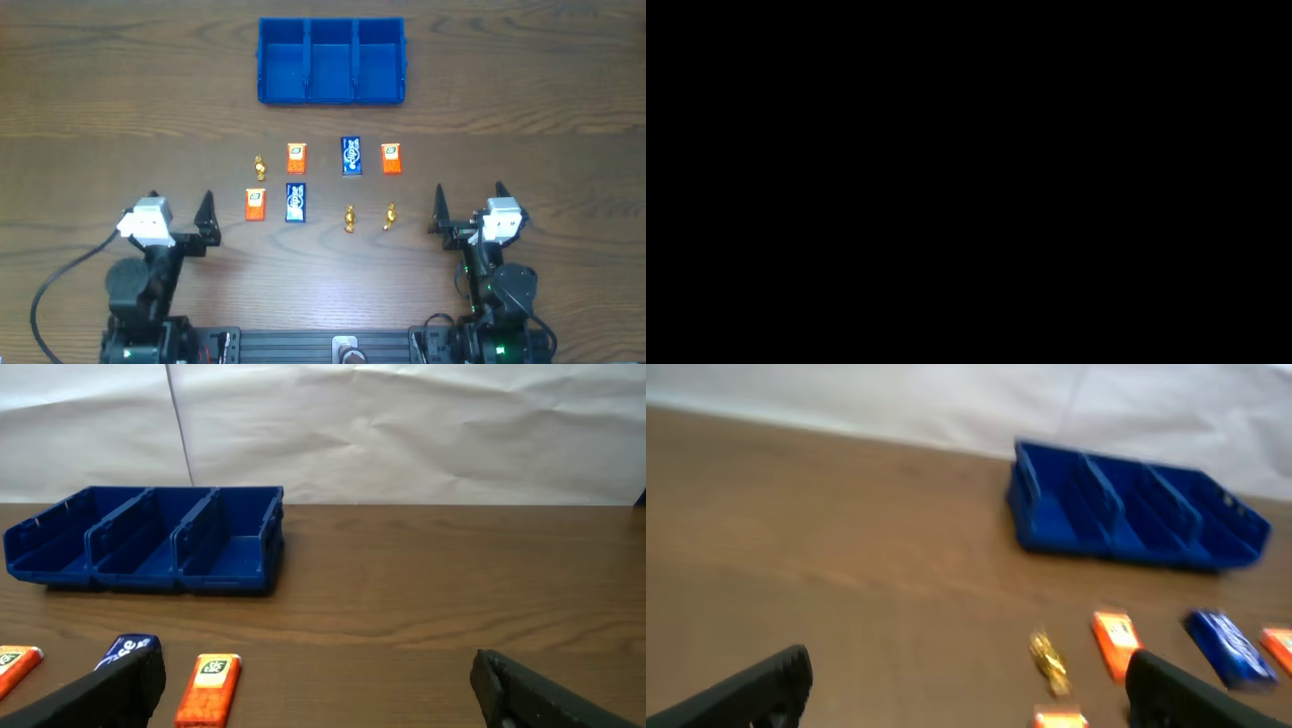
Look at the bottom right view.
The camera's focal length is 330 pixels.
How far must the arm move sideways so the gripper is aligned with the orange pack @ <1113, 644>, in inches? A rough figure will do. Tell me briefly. 5 inches right, approximately.
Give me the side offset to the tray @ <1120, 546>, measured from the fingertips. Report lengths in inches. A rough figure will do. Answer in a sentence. My estimate is 7 inches right.
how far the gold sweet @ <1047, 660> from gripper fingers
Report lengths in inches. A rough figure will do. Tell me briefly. Something like 8 inches.
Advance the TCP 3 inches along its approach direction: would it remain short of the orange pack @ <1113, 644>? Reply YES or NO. YES
